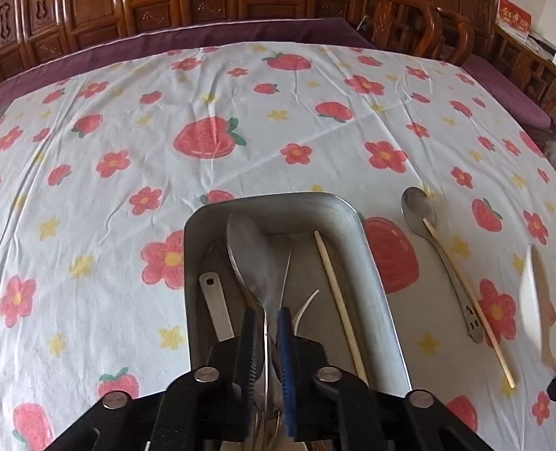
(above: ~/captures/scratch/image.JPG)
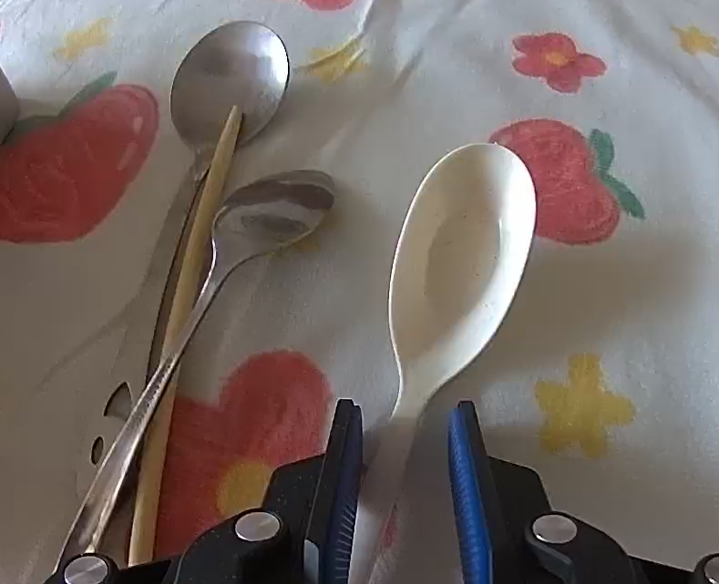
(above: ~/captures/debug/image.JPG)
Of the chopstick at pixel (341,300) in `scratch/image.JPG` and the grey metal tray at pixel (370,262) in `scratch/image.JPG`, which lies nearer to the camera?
The grey metal tray.
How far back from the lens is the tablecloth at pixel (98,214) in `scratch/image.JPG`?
260 millimeters.
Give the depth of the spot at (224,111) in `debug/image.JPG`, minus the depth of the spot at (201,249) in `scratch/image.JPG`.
-40 millimeters.
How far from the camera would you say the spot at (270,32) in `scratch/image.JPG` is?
843 millimeters.
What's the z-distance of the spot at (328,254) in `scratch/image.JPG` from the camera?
244 millimeters.
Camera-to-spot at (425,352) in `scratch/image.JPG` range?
204 millimeters.
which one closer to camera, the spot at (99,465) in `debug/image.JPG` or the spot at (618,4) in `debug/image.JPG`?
The spot at (99,465) in `debug/image.JPG`.
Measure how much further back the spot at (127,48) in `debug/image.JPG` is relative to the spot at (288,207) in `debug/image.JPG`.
49 millimeters.
